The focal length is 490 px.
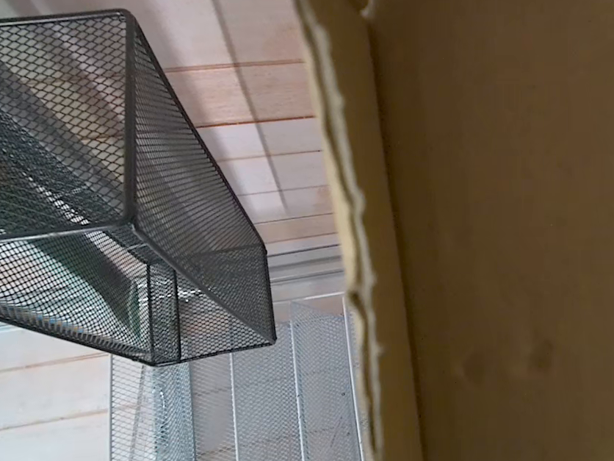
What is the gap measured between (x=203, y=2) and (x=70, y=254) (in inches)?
7.28

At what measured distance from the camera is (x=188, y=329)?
56.3 centimetres

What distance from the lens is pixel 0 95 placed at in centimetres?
30.8

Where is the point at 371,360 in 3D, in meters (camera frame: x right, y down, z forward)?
(0.011, 0.021, 0.081)

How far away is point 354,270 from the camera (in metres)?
0.083

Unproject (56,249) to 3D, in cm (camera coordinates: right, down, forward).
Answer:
(-15.9, 1.5, 37.5)

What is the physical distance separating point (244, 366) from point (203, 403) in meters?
0.066

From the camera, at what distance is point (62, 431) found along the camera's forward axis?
0.690 metres

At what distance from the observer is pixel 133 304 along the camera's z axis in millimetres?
482

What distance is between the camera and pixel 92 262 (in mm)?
420

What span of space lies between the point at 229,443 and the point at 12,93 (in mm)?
467

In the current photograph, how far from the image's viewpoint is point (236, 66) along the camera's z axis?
1.305ft

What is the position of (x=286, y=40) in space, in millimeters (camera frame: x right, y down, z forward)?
(-9, -124, 375)

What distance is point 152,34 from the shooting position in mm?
372

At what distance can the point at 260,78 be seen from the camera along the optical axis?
409 millimetres
